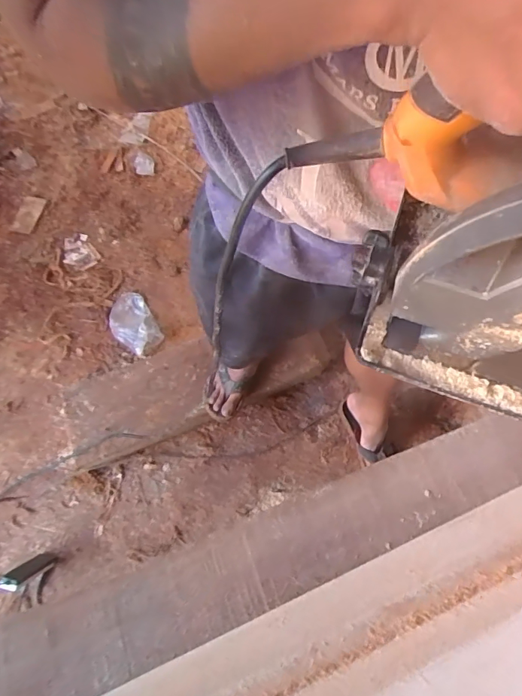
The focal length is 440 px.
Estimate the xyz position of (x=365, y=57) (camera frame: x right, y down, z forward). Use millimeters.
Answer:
(58, -161, 234)

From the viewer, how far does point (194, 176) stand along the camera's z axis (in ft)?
4.93

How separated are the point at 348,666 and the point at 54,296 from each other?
141.5cm

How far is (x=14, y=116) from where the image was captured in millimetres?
1683

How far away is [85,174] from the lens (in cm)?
152.9

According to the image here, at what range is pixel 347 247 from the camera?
0.43 metres

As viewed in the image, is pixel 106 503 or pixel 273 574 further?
pixel 106 503

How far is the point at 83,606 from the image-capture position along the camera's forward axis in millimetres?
346

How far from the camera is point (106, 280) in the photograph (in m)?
1.40

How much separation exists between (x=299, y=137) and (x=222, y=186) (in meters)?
0.16

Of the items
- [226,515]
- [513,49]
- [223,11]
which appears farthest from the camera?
[226,515]

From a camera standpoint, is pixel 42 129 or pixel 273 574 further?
pixel 42 129

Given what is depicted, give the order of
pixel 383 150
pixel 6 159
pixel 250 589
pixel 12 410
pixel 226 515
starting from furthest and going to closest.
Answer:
pixel 6 159, pixel 12 410, pixel 226 515, pixel 250 589, pixel 383 150

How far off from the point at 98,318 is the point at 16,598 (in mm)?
734

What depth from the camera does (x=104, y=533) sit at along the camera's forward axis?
113.8 cm

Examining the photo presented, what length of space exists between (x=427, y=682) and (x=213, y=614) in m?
0.20

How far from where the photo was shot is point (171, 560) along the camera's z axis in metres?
0.35

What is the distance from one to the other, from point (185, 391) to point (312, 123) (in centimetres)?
94.4

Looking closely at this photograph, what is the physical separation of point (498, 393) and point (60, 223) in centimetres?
153.1

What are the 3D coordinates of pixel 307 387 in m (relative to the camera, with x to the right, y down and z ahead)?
(0.132, 0.109, 1.241)

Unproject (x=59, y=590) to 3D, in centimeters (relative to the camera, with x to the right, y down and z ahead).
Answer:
(-49.1, 58.8, 110.2)

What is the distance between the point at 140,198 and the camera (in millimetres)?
1493
